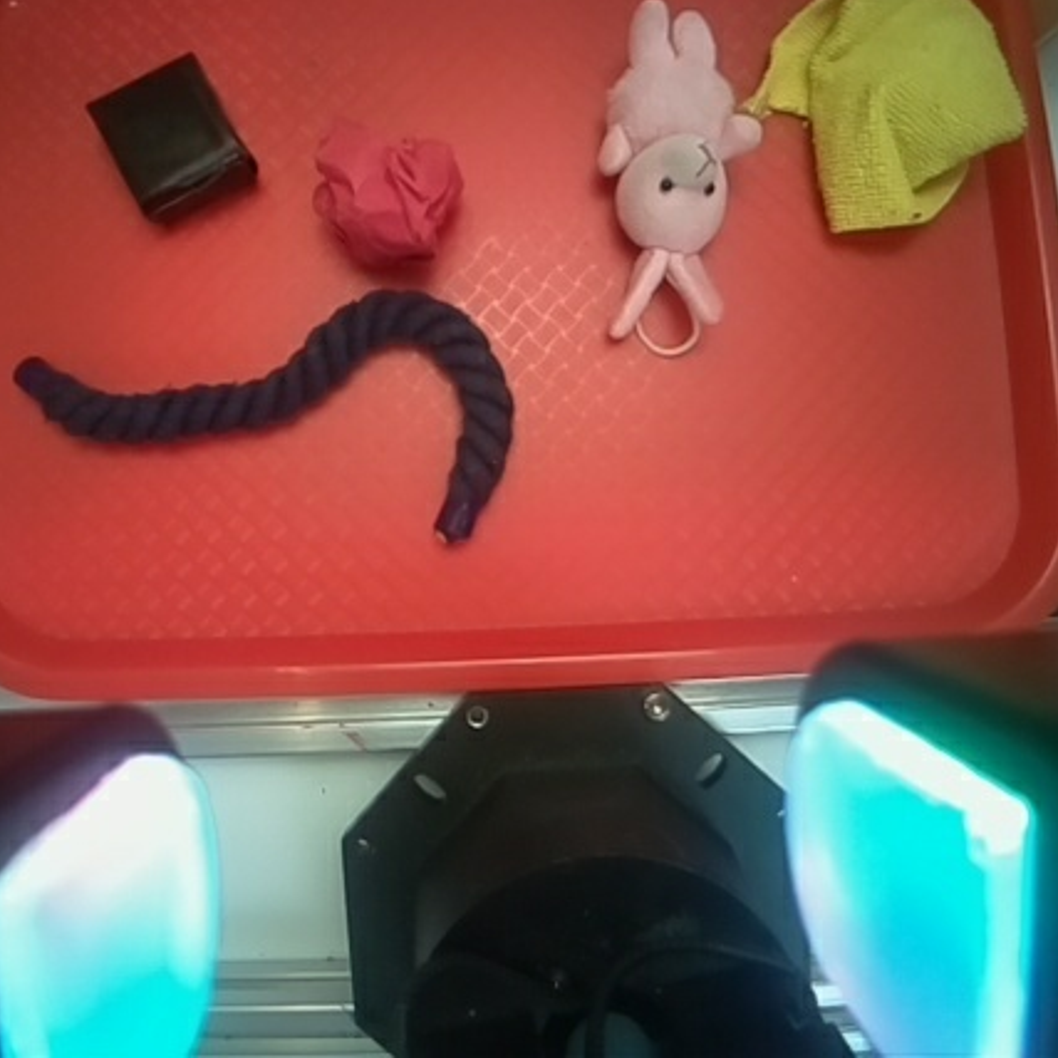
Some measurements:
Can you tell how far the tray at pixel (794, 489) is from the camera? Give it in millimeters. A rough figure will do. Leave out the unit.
291
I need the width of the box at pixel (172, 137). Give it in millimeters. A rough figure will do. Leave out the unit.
41
